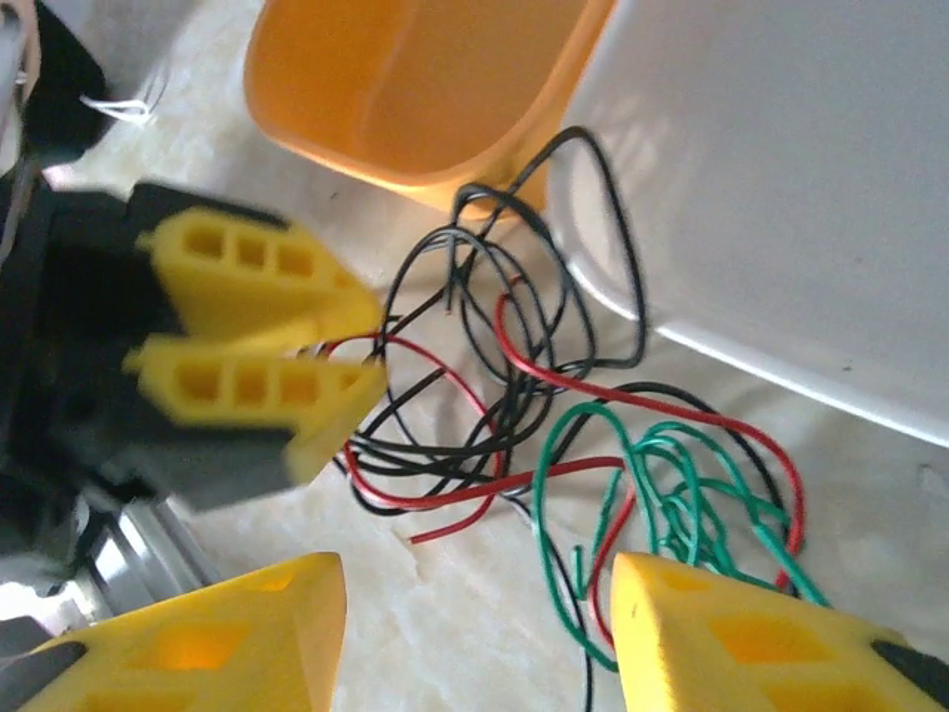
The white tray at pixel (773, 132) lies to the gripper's right.
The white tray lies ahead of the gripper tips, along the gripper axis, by 15.2 centimetres.
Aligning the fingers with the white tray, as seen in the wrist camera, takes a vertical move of 5.6 centimetres up.
